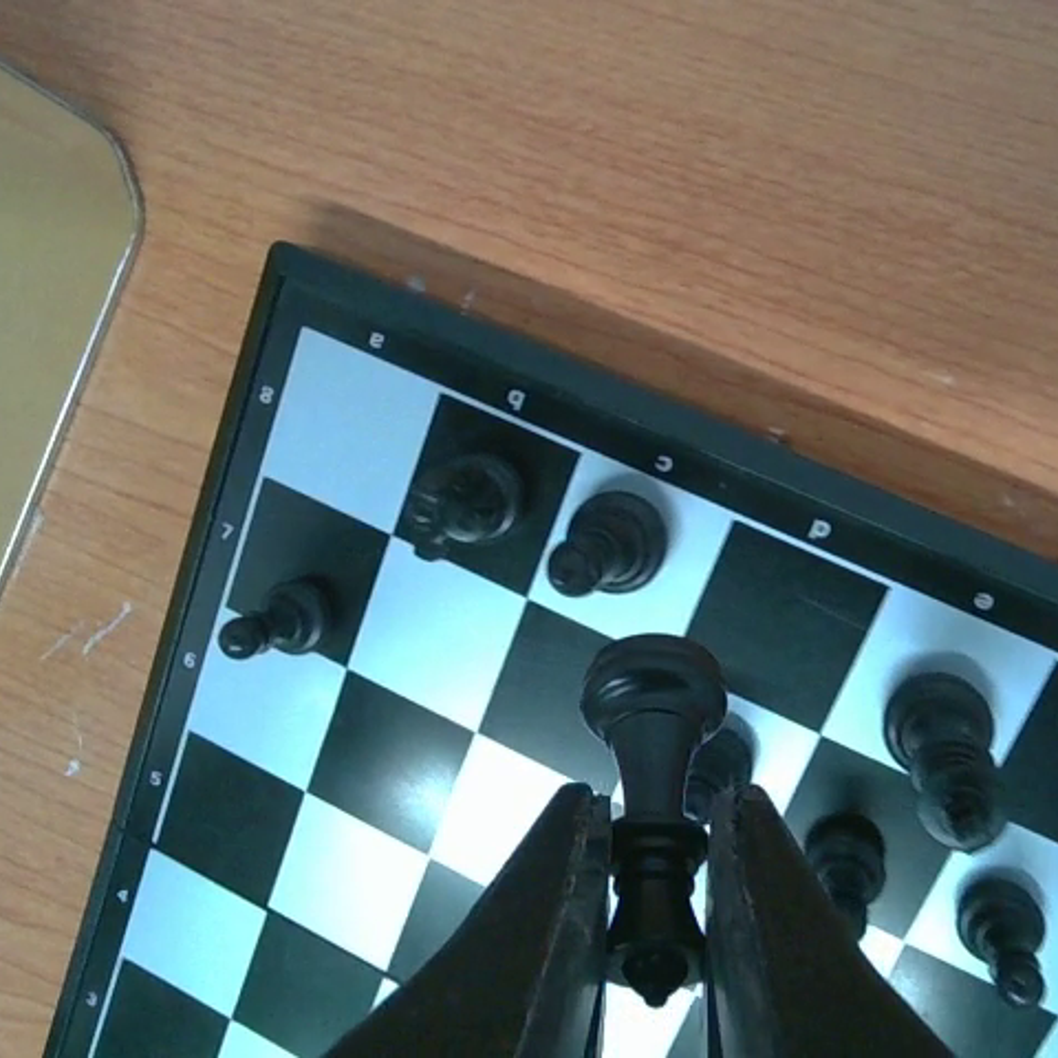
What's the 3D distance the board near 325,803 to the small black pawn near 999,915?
~14 cm
